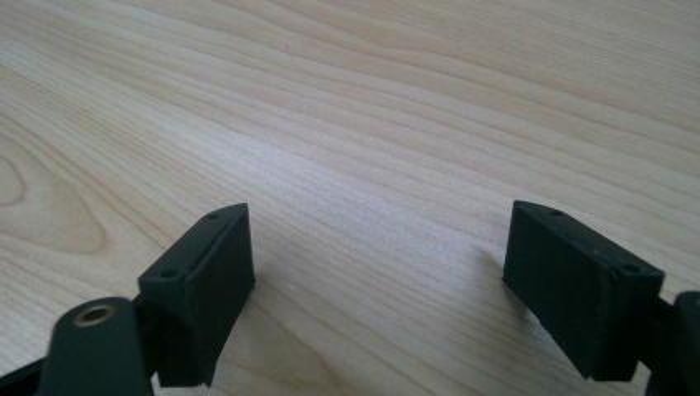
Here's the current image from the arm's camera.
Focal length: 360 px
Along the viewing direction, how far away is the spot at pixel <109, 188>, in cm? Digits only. 11.8
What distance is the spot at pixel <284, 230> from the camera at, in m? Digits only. 0.111
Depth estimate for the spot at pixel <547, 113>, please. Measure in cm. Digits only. 13.5
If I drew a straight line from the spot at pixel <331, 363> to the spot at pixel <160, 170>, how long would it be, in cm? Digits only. 8.4
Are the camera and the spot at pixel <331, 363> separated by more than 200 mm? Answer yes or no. no
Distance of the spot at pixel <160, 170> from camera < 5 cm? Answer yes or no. no
